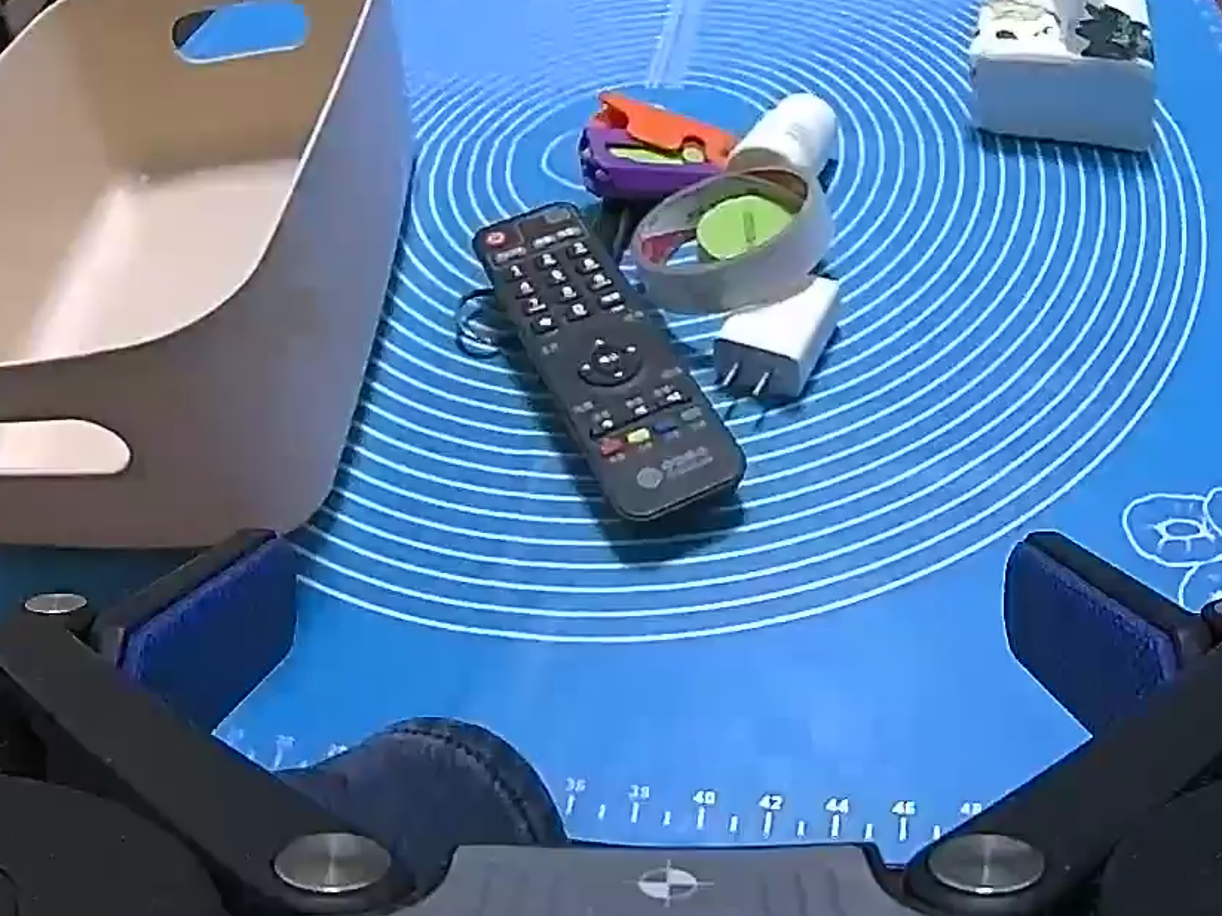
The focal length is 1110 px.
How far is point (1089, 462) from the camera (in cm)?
38.3
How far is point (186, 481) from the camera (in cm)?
34.6
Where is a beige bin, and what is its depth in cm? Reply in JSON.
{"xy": [107, 312], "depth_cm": 49.8}
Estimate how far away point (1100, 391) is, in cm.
40.7
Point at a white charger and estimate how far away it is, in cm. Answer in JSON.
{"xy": [766, 346], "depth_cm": 41.2}
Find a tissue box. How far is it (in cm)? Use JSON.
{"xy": [1040, 77], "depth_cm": 50.7}
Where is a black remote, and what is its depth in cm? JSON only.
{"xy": [659, 453], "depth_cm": 38.1}
